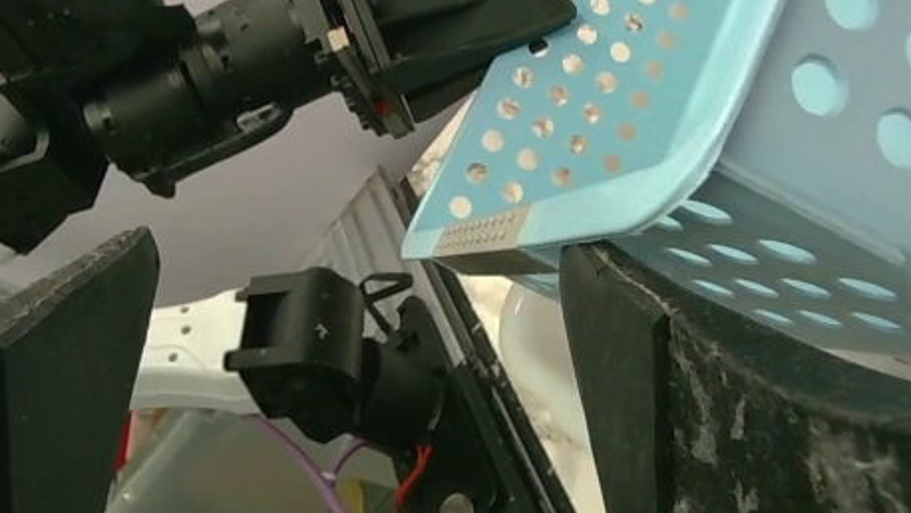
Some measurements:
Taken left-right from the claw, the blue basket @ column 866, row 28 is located 87 millimeters to the right.
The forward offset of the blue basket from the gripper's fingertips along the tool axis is 17 millimeters.
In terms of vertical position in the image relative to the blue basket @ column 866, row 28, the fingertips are further down.
